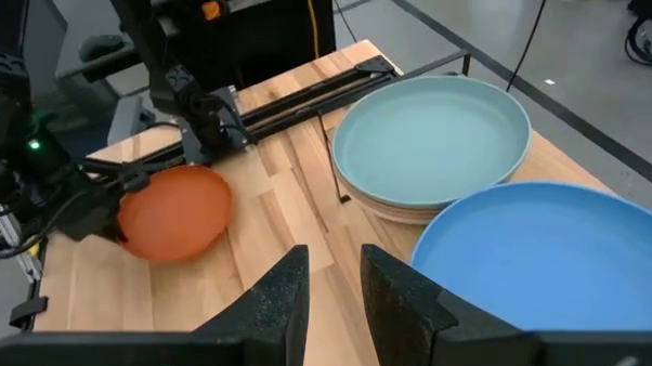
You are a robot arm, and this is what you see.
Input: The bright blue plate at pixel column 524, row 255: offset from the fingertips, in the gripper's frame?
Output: right by 171 mm, down by 90 mm, forward by 158 mm
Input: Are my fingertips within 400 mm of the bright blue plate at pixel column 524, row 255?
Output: yep
